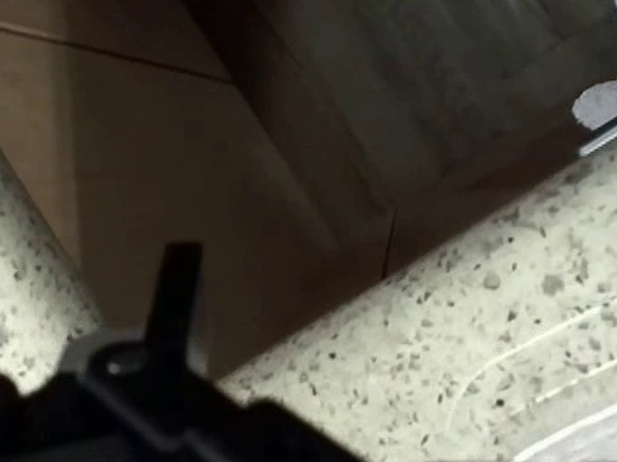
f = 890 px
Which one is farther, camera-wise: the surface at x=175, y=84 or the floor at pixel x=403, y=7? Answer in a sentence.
I'd go with the floor at pixel x=403, y=7.

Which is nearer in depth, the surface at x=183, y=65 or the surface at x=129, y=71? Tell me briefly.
The surface at x=129, y=71, by the look of it.

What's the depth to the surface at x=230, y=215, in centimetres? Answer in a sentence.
I'd estimate 62.1 cm.

